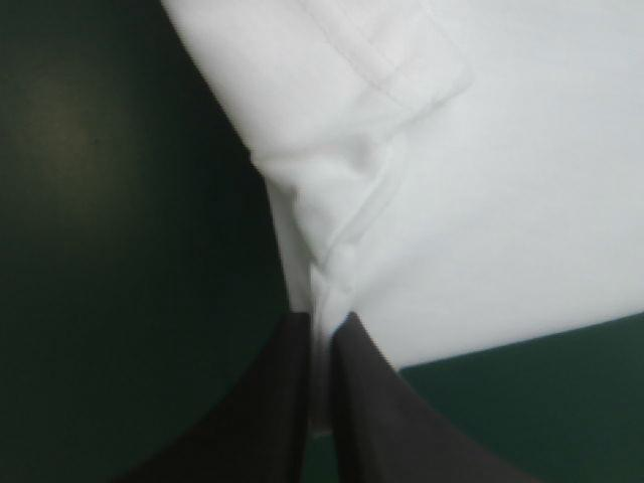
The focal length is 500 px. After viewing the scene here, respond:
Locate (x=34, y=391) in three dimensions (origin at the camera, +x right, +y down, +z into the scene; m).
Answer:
(-0.103, 0.064, 0.182)

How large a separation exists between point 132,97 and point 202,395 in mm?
111

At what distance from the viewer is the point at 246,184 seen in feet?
0.53

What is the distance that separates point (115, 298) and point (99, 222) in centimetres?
2.8

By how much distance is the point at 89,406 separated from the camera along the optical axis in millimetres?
187

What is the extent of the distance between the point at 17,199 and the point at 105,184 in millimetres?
28

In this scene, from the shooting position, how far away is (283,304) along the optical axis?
0.582 feet

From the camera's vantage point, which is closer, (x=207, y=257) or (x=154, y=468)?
(x=154, y=468)

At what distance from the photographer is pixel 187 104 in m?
0.15

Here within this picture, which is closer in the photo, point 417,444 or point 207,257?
point 417,444

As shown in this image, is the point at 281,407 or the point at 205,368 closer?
the point at 281,407

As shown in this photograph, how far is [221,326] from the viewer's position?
7.02 inches

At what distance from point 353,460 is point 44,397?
0.16 metres

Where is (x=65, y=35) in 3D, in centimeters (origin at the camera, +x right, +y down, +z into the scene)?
(-7.2, -5.2, 14.3)

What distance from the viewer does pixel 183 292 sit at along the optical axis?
0.17 m

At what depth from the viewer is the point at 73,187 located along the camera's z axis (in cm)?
15.8

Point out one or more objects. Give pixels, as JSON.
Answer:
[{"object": "T-shirt", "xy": [453, 171]}]

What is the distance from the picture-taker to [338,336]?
10.2cm
